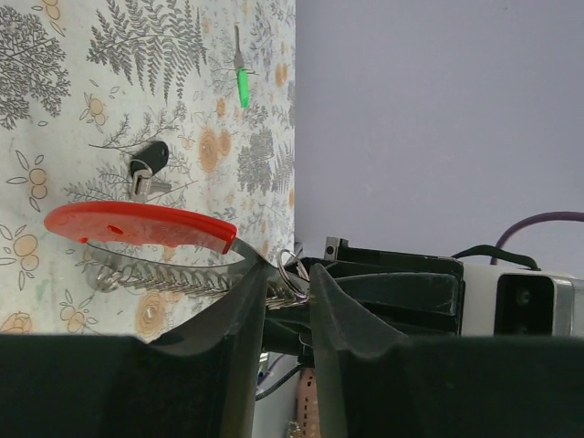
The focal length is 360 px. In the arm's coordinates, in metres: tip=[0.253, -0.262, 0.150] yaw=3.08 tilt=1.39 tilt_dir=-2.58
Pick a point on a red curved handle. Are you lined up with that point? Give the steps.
Red curved handle: pixel (104, 221)
Where the gripper would land, going straight down: (19, 243)
Gap right in the picture ≈ -0.023 m (as if seen from straight overhead; perspective puts the point's pixel right of the landing spot)
Gap up in the picture ≈ 0.023 m
Picture right, in the arm's axes = (cos(yaw), sin(yaw)) = (cos(3.08), sin(3.08)) = (-0.998, 0.062)
Picture up, in the arm's axes = (-sin(yaw), cos(yaw)) = (-0.062, -0.998)
Move = gap right · picture right + gap up · picture up = -0.023 · (-0.998, 0.062) + 0.023 · (-0.062, -0.998) = (0.022, -0.024) m
Goal = tip + move = (0.253, -0.262) + (0.022, -0.024) = (0.275, -0.286) m
Length of the move = √(0.022² + (-0.024)²) = 0.033 m
Lined up (within 0.02 m)? 0.033 ≥ 0.02, so no
